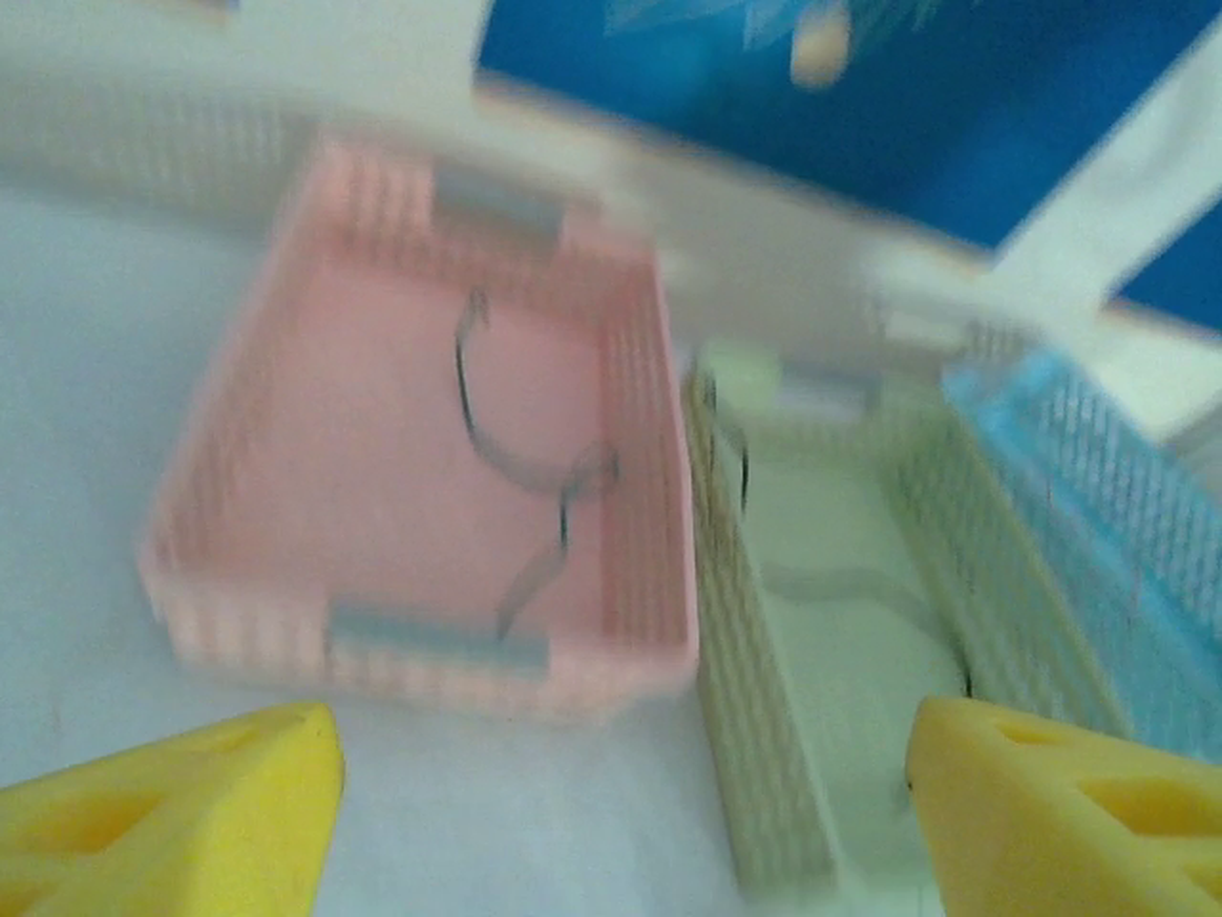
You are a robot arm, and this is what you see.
Can the hand, opened 300 millimeters, get around the pink basket at (426, 497)? -> Yes.
So how far away from us is the pink basket at (426, 497) in this picture? -> Around 387 millimeters.
Pick the farther one: the green basket at (833, 524) or the blue basket at (1127, 526). -> The blue basket.
